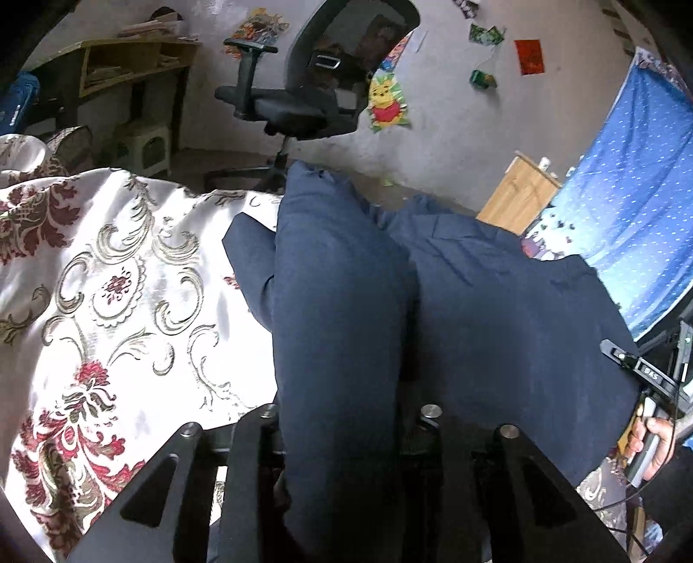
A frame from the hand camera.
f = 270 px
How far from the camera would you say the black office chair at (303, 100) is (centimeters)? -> 65.5 cm.
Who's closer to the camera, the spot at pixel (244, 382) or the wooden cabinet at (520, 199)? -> The spot at pixel (244, 382).
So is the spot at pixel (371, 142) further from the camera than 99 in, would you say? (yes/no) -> No.
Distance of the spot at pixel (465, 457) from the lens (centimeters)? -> 5.4 cm.
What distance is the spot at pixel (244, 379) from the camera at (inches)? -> 7.6 in.
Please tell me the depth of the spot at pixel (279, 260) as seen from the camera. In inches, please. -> 5.0 in.
